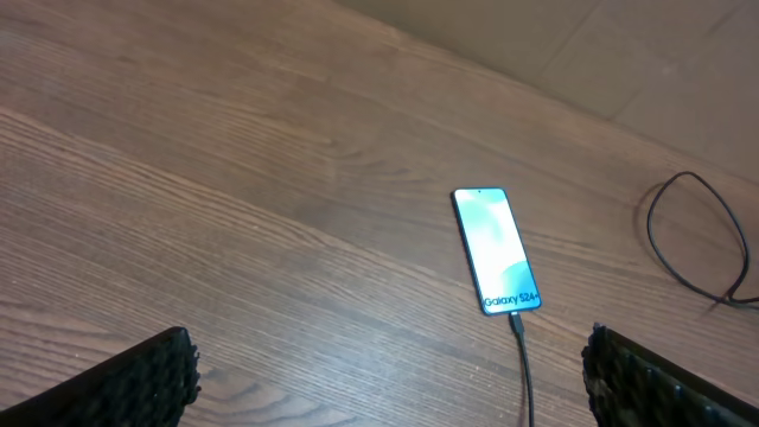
the phone at (502,271) side relative to gripper (left/right) = Right
